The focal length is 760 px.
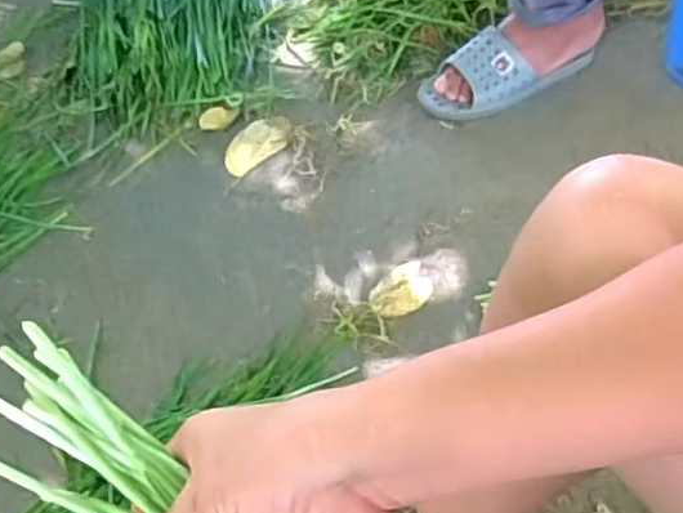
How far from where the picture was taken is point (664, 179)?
0.331 metres

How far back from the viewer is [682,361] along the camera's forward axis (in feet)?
0.821

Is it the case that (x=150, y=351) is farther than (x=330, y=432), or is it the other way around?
(x=150, y=351)

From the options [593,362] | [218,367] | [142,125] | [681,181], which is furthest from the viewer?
[142,125]

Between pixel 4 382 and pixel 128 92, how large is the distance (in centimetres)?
46.5

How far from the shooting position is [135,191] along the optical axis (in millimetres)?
1096

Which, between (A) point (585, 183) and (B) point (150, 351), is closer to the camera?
(A) point (585, 183)

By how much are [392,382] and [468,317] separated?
1.968 feet

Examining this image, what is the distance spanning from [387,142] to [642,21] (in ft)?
1.417

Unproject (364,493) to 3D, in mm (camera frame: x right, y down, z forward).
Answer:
(9, 88, 274)

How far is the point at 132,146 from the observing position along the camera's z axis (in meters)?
1.146

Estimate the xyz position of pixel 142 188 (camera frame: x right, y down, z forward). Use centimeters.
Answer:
(-26.5, -8.6, 109.7)

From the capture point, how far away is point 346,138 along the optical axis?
1085 mm

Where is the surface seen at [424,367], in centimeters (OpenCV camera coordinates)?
(3.2, 4.2, 27.8)

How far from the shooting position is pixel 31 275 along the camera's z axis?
103.7 cm

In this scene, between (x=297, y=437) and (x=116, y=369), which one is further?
(x=116, y=369)

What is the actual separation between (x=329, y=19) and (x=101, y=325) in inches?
23.08

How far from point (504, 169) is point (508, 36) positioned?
0.192 metres

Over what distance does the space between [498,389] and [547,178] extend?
734mm

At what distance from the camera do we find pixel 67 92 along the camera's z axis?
4.059 feet

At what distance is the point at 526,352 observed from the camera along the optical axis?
269 millimetres

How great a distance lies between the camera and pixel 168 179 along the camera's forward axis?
110.5 cm

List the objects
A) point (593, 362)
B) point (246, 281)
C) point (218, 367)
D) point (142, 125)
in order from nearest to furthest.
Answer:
point (593, 362), point (218, 367), point (246, 281), point (142, 125)
